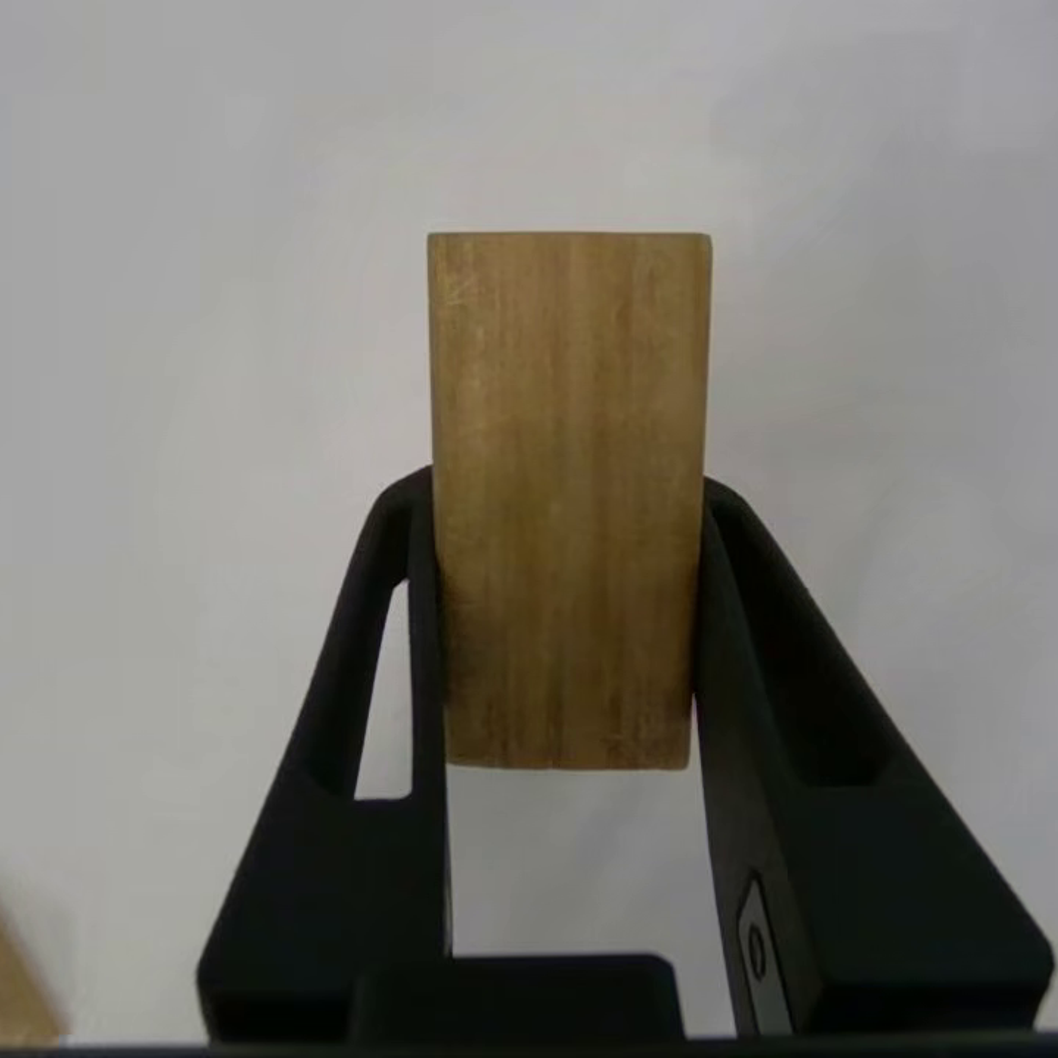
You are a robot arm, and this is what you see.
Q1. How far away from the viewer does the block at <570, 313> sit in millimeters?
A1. 99 millimetres

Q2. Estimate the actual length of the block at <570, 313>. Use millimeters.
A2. 60 millimetres

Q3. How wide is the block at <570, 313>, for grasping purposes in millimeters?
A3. 29 millimetres

